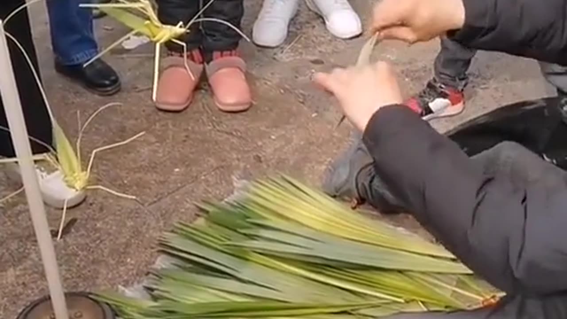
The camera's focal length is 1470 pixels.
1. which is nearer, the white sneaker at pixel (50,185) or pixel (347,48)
white sneaker at pixel (50,185)
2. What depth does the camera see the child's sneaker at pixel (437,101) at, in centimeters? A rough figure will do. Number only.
355
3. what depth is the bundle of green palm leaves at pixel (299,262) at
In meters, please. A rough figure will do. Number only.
2.94
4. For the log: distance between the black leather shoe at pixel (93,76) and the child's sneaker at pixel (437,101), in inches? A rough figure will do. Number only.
34
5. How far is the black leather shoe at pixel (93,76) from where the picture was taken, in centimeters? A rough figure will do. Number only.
365
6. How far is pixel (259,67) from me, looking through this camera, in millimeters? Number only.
3811
